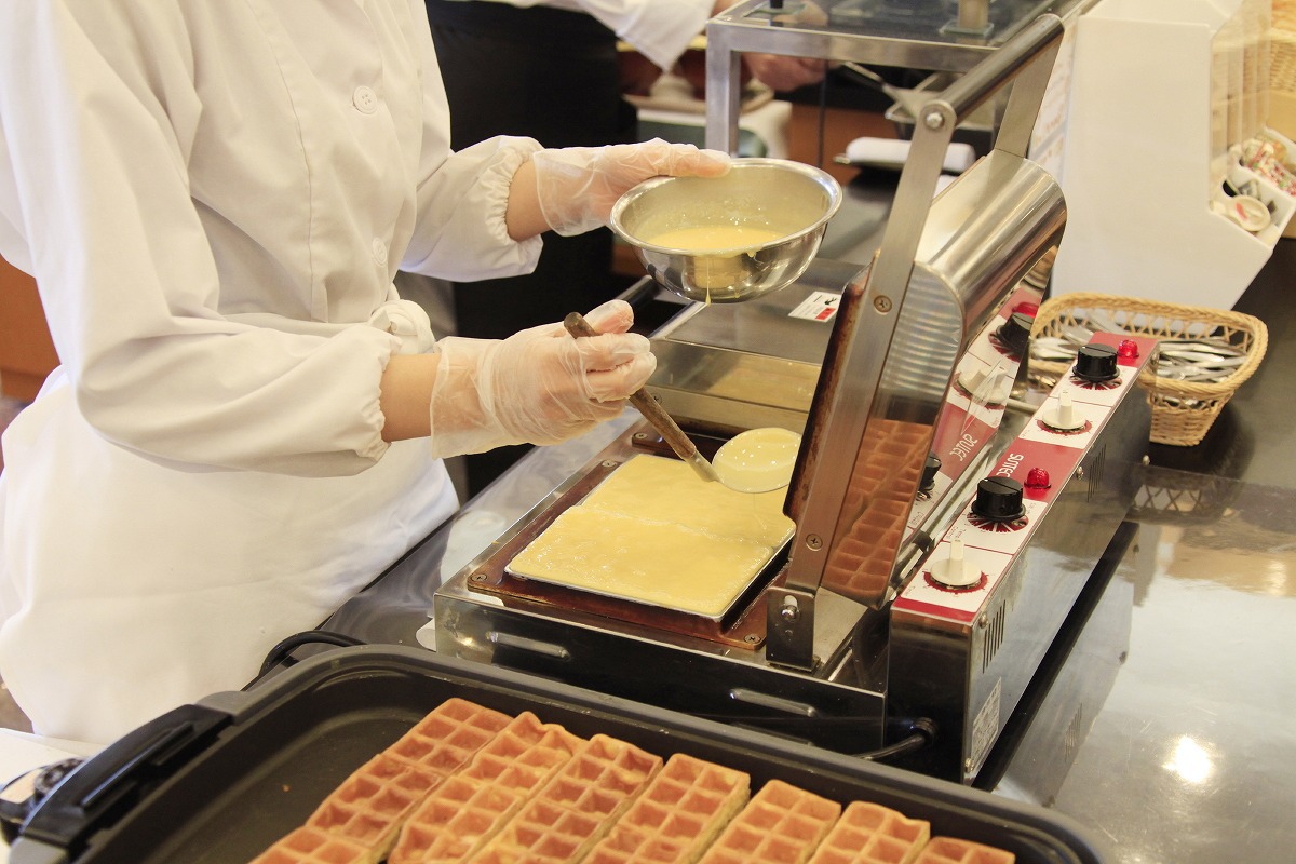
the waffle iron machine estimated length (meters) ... 0.5
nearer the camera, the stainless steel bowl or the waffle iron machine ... waffle iron machine
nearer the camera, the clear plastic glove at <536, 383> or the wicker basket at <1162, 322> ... clear plastic glove
